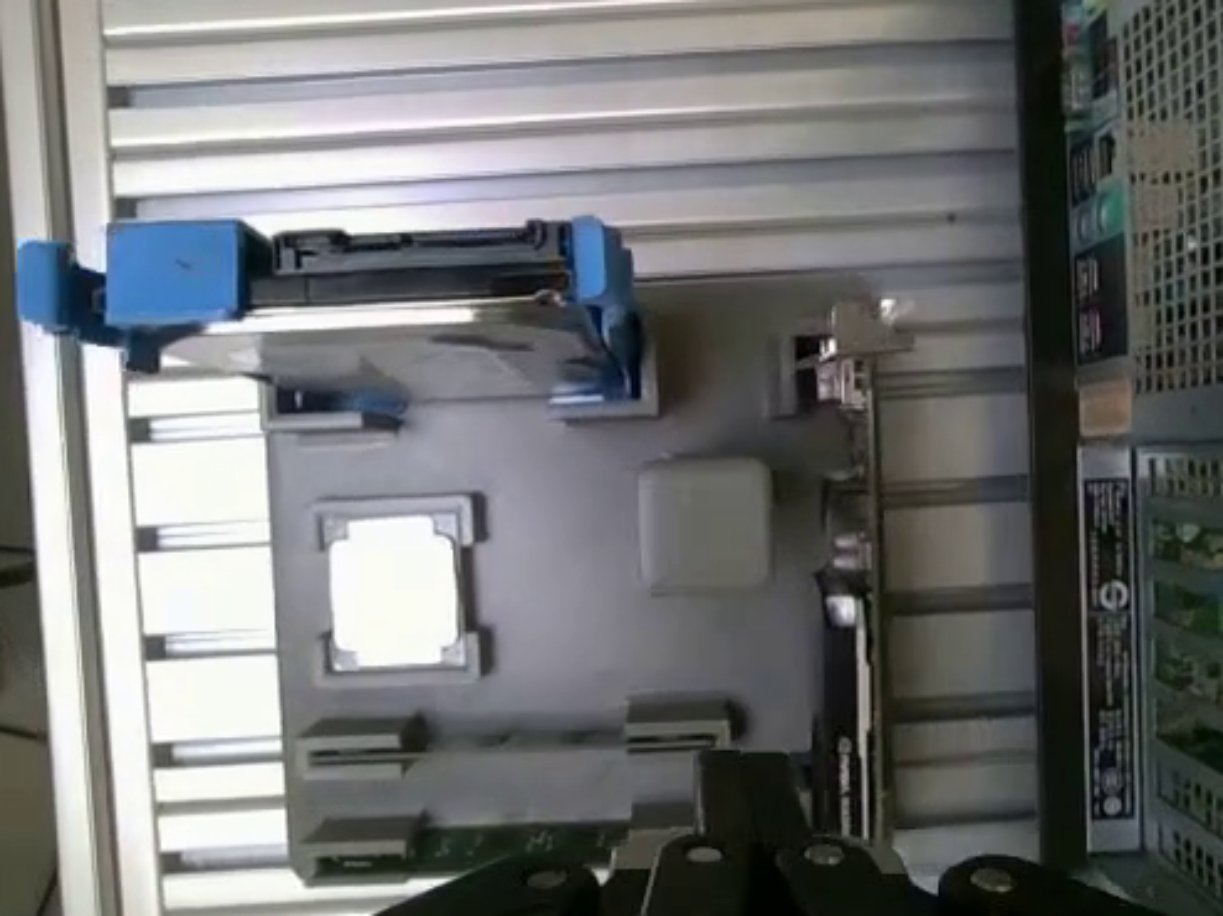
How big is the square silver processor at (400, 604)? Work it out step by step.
Physical size ≈ 5.9 cm
Edge pixels: (396, 498), (403, 671)
Size in pixels = √((403 - 396)² + (671 - 498)²) = 173 px
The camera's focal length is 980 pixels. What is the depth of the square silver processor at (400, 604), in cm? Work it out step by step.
Depth = focal length × physical size / size in pixels = 980 × 5.9 / 173 = 33.4 cm
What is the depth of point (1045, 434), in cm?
33.6
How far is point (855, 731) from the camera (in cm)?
27.3
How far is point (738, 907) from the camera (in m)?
0.095
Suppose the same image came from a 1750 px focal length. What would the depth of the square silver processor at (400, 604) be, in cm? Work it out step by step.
Depth = focal length × physical size / size in pixels = 1750 × 5.9 / 173 = 59.7 cm
